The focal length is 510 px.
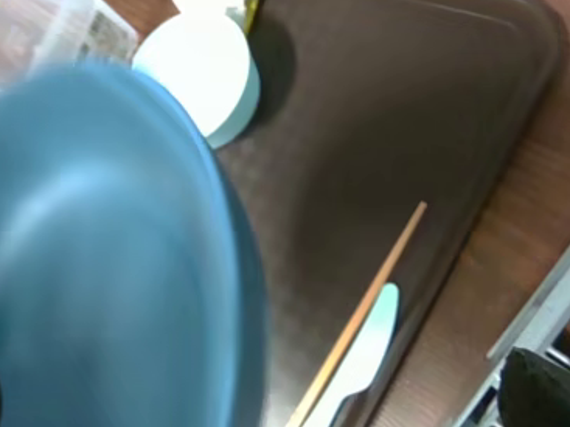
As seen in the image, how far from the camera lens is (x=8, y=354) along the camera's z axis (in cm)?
20.2

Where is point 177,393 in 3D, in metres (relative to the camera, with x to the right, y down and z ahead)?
(-0.034, 0.057, 0.158)

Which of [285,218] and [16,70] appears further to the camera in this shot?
[16,70]

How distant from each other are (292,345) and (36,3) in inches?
19.42

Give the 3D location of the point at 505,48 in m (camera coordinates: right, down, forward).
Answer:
(0.152, -0.114, 0.355)

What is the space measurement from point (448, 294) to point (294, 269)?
109mm

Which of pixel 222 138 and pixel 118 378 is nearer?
pixel 118 378

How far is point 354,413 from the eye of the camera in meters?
0.338

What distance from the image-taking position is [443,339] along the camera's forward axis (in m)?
0.332

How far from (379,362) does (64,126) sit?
0.246m

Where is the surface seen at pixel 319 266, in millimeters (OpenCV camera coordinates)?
(24, 39, 373)

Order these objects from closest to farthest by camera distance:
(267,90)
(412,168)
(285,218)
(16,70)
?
(412,168) → (285,218) → (267,90) → (16,70)

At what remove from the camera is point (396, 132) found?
14.68 inches

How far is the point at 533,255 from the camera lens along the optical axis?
32.3 centimetres

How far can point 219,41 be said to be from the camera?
1.389 ft

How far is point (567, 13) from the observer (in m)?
0.347

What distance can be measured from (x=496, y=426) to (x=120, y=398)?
0.737 ft

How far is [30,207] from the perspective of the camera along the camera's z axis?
0.692 feet

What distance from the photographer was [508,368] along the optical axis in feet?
0.316

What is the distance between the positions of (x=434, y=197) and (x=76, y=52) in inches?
12.84

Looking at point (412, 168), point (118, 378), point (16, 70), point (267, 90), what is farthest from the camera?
point (16, 70)

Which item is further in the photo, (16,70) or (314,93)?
(16,70)

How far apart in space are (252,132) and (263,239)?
9.2 centimetres
